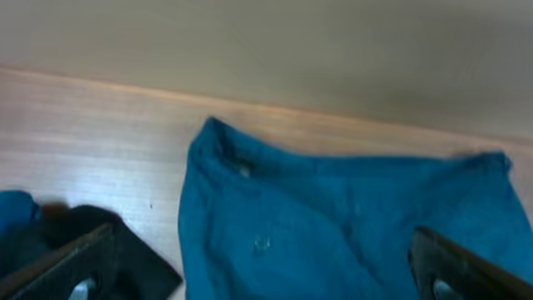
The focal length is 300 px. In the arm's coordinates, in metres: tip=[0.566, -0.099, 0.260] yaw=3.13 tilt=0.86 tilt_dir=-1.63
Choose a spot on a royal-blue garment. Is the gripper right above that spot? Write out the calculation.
Royal-blue garment: pixel (297, 222)
Where the gripper would land: (252, 254)
Offset right in the image ≈ 0.050 m
Offset up in the image ≈ 0.033 m
Image right, in the arm's axes = (cos(yaw), sin(yaw)) = (cos(3.13), sin(3.13)) = (-1.000, 0.012)
Image up, in the arm's axes = (-sin(yaw), cos(yaw)) = (-0.012, -1.000)
Move = offset right · image right + offset up · image up = 0.050 · (-1.000, 0.012) + 0.033 · (-0.012, -1.000) = (-0.050, -0.032) m
New position = tip + move = (0.566, -0.099) + (-0.050, -0.032) = (0.516, -0.131) m
Length of the move = √((-0.050)² + (-0.032)²) = 0.059 m
Lined up (within 0.02 m)? 0.059 ≥ 0.02, so no
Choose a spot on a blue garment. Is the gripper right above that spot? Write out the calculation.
Blue garment: pixel (6, 210)
Where the gripper would land: (252, 254)
Offset right in the image ≈ -0.240 m
Offset up in the image ≈ 0.036 m
Image right, in the arm's axes = (cos(yaw), sin(yaw)) = (cos(3.13), sin(3.13)) = (-1.000, 0.012)
Image up, in the arm's axes = (-sin(yaw), cos(yaw)) = (-0.012, -1.000)
Move = offset right · image right + offset up · image up = -0.240 · (-1.000, 0.012) + 0.036 · (-0.012, -1.000) = (0.240, -0.039) m
New position = tip + move = (0.566, -0.099) + (0.240, -0.039) = (0.806, -0.138) m
Length of the move = √(0.240² + (-0.039)²) = 0.243 m
Lined up (within 0.02 m)? 0.243 ≥ 0.02, so no
